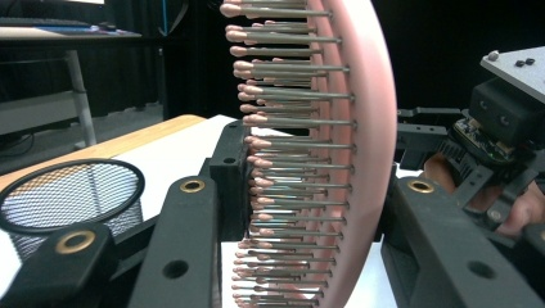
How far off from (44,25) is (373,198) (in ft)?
5.323

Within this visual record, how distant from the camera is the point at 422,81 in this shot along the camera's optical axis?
897 mm

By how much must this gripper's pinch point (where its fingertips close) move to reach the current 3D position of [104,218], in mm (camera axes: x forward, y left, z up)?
(62, 115, -39)

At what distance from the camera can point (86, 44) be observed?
1033 mm

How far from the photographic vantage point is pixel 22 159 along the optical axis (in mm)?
1543

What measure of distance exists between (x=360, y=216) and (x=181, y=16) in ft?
4.881

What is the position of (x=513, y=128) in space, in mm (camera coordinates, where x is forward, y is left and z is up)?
(184, -161, 17)

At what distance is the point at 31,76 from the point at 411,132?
188.5 centimetres

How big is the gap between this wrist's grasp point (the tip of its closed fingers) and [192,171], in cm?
33.3

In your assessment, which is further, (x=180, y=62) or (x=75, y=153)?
(x=180, y=62)

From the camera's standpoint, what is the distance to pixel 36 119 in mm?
1468

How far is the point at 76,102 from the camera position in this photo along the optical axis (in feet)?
5.087

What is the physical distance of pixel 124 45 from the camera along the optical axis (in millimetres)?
1147

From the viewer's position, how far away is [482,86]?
20.4 cm

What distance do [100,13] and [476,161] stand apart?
194.3 centimetres

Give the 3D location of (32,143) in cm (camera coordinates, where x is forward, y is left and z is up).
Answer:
(167.8, 145.4, 6.7)

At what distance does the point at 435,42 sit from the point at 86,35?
1266 millimetres

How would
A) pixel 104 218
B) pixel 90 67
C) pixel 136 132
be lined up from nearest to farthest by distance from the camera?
pixel 104 218 → pixel 136 132 → pixel 90 67

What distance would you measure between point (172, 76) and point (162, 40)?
0.628 ft

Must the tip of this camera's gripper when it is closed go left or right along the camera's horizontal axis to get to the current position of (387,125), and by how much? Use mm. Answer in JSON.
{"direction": "right", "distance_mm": 19}

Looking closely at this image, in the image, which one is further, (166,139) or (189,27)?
(189,27)

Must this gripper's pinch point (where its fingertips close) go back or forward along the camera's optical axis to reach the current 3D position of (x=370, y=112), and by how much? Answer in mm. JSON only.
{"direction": "back", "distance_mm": 42}

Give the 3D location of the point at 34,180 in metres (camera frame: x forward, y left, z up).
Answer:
(0.204, 0.175, -0.019)

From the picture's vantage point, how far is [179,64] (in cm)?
140.9

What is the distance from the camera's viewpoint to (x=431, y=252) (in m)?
0.057

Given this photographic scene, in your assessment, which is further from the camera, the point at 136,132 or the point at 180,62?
the point at 180,62

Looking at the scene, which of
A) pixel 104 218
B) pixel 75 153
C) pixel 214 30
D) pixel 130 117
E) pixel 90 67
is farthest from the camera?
pixel 130 117
